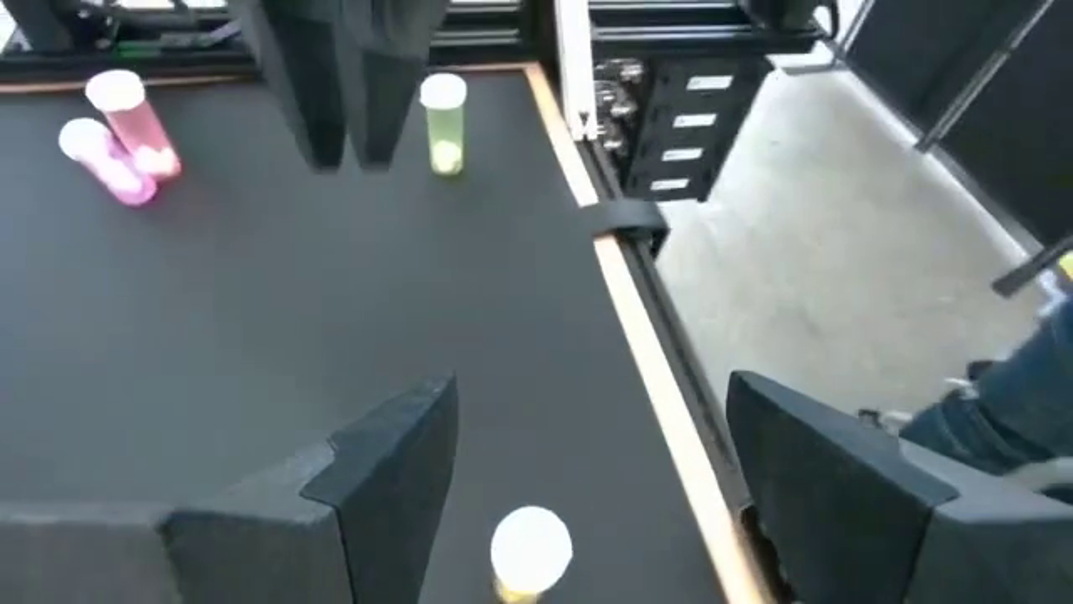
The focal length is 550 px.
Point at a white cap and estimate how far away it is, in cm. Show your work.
Location: (532, 542)
Endpoints: (492, 550), (572, 550)
Apparent span = 572 − 492 = 80 px
Real span ≈ 2.8 cm
Distance = focal length × real span / apparent span = 550 × 2.8 / 80 = 19.2 cm
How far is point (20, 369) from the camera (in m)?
0.272
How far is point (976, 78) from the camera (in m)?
1.485
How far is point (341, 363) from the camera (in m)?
0.292
